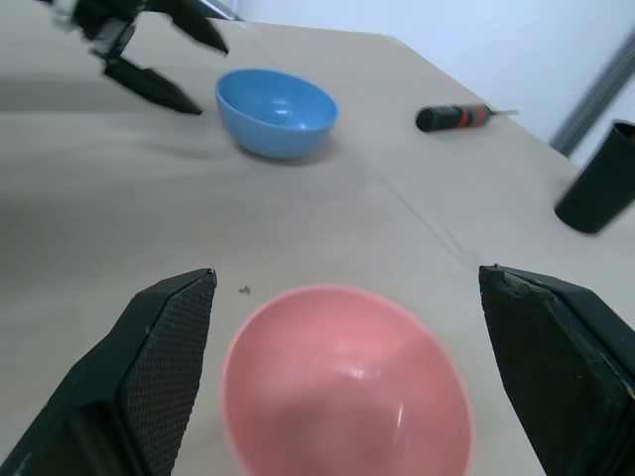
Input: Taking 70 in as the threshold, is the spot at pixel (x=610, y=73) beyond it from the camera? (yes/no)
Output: no
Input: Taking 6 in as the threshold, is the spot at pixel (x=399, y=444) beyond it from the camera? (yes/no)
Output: yes
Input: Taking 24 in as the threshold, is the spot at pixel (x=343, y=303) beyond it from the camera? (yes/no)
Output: no
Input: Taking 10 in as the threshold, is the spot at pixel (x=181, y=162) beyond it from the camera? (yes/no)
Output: yes
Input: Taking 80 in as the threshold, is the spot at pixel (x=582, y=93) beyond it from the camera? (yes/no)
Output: no
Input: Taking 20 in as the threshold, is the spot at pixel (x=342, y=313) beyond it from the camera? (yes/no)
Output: no
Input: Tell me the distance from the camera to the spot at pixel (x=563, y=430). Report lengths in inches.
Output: The camera depth at the spot at pixel (x=563, y=430) is 2.6 in.
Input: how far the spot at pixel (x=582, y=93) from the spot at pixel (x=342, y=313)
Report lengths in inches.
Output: The distance from the spot at pixel (x=582, y=93) to the spot at pixel (x=342, y=313) is 34.4 in.
